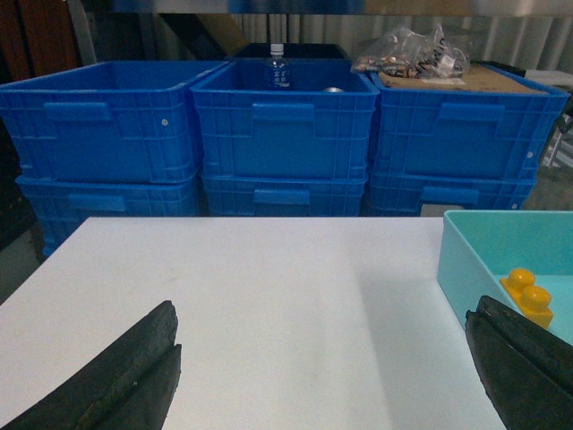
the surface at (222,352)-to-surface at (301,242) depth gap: 0.187 meters.
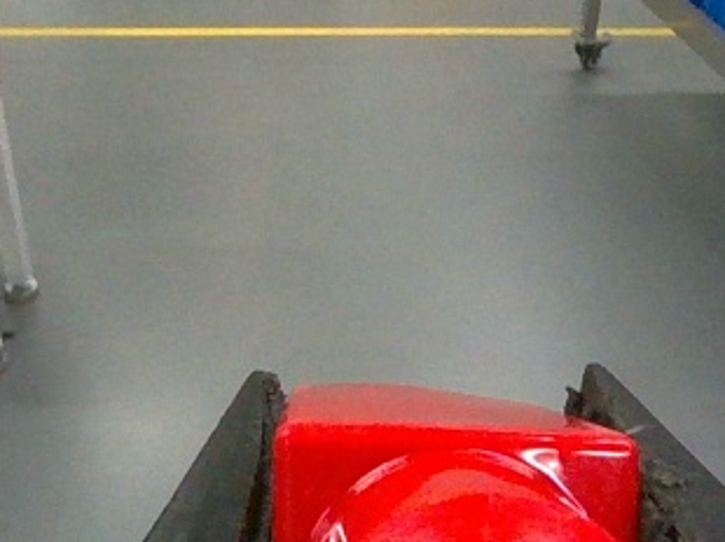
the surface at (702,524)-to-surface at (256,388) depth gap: 0.026 meters.
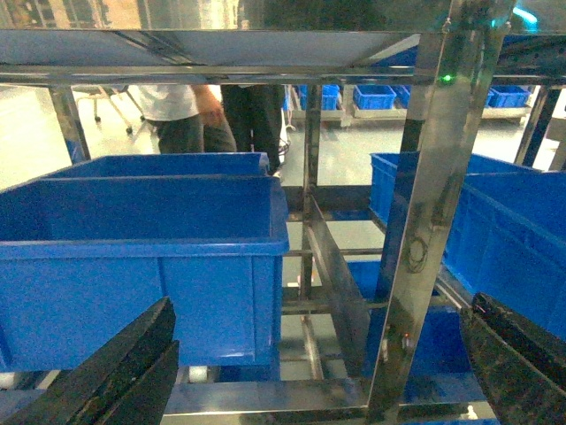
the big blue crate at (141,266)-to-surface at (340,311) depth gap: 0.226 meters.
